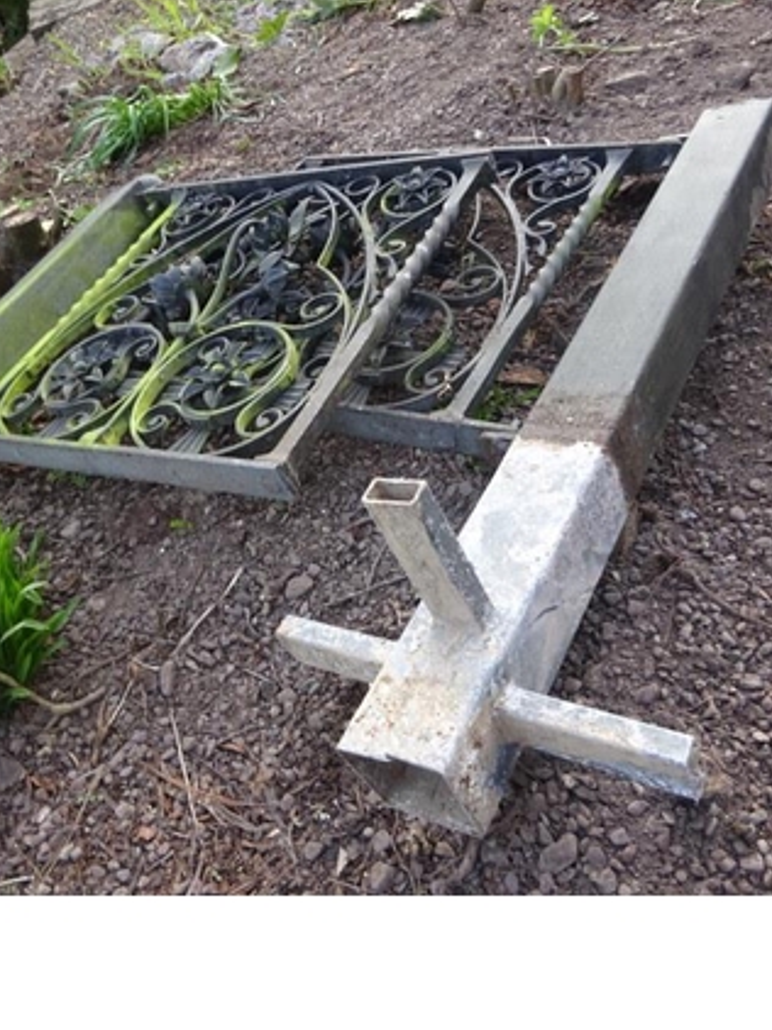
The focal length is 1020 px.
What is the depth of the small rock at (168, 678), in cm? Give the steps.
Edge pixels: (168, 659), (168, 697)
Physical size ≈ 8.7 cm
Size in the image = 697 - 659 = 38 px
Distance = focal length * physical size / size in the image = 1020 * 8.7 / 38 = 233.5 cm
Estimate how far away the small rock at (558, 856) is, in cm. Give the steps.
Edge pixels: (539, 868), (578, 841)
Physical size ≈ 8.2 cm
Size in the image = sqrt((578 - 539)^2 + (868 - 841)^2) = 47 px
Distance = focal length * physical size / size in the image = 1020 * 8.2 / 47 = 178.0 cm
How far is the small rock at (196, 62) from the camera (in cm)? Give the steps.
Edge pixels: (158, 67), (234, 47)
Physical size ≈ 39.8 cm
Size in the image = sqrt((234 - 158)^2 + (67 - 47)^2) = 79 px
Distance = focal length * physical size / size in the image = 1020 * 39.8 / 79 = 513.9 cm
